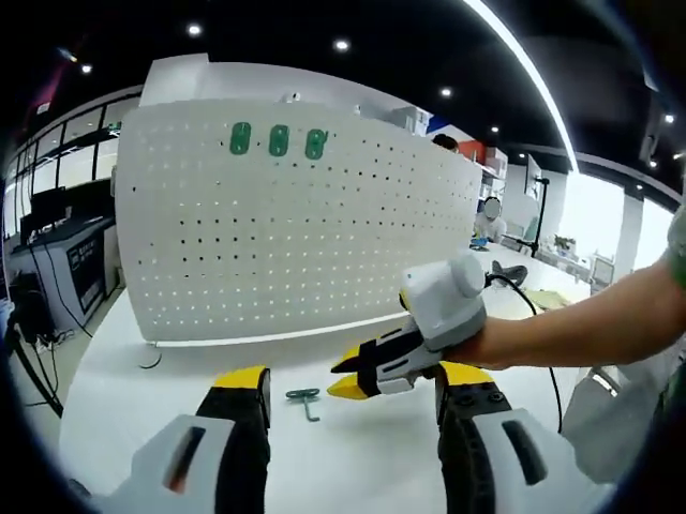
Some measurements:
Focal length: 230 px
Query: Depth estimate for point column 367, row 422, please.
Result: 9.1 in
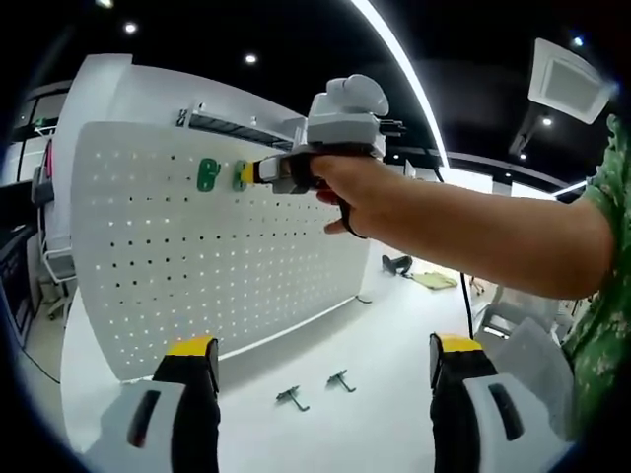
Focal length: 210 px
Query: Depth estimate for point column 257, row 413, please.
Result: 8.6 in
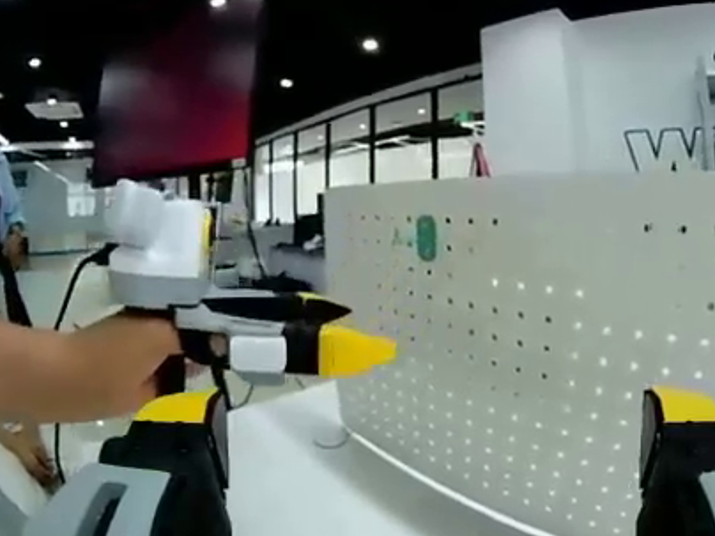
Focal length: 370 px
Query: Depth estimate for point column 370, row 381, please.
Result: 18.8 in
